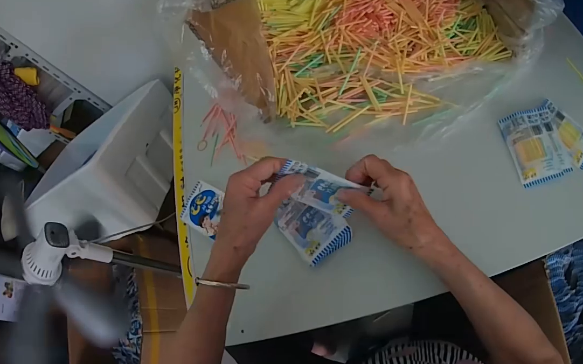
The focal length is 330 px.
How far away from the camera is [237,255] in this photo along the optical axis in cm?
32.4

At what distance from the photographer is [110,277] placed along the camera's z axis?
112.0 centimetres

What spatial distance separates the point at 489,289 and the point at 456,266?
4.5 cm

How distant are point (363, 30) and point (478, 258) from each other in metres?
0.379

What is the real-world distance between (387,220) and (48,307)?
66.9 centimetres

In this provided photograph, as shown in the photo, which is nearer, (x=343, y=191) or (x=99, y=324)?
(x=343, y=191)

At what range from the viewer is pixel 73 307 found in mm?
524

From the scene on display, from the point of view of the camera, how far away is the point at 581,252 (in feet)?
1.467

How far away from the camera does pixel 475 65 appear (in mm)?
413

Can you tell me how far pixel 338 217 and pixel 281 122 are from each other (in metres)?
0.182

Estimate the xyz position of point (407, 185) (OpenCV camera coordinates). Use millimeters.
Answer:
(114, 2, 312)

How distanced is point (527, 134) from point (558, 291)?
12.88 inches

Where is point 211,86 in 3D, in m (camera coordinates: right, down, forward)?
(-0.095, -0.115, 0.374)

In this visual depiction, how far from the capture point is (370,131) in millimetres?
447

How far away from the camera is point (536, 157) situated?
0.346m

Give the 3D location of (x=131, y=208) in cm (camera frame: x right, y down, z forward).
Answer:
(-38.0, 5.5, 71.8)

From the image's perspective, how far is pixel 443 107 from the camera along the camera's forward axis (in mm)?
421

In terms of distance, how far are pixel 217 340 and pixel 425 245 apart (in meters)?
0.249

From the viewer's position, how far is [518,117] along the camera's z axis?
1.210ft
